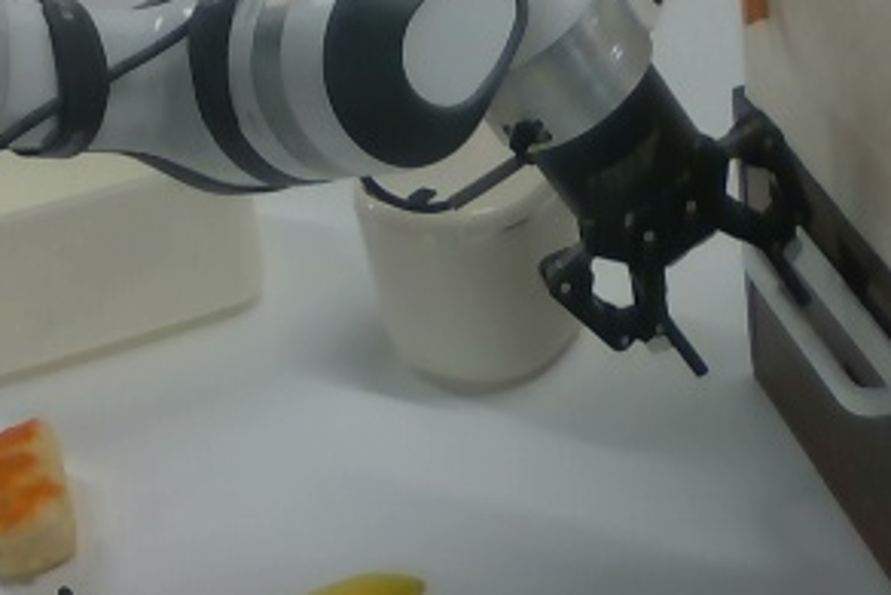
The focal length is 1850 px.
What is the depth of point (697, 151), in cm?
90.7
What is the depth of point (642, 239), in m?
0.91
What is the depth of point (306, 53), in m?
0.74
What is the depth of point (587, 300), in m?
0.93
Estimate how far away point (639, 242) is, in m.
0.91
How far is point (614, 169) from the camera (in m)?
0.87
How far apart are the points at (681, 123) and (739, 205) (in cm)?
7.5
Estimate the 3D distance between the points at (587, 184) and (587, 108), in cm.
4.7
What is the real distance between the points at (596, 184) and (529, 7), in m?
0.10
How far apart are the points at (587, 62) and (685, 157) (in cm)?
8.1
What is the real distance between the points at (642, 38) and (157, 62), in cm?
22.3
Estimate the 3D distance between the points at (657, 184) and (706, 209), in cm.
4.4
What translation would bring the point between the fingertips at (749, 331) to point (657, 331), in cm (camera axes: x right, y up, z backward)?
-5.1, 0.1, 3.1
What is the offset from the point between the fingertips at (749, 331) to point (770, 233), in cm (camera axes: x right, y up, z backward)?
0.5, 5.1, 4.0
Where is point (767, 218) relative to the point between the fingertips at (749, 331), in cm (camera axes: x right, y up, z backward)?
0.6, 5.9, 2.9
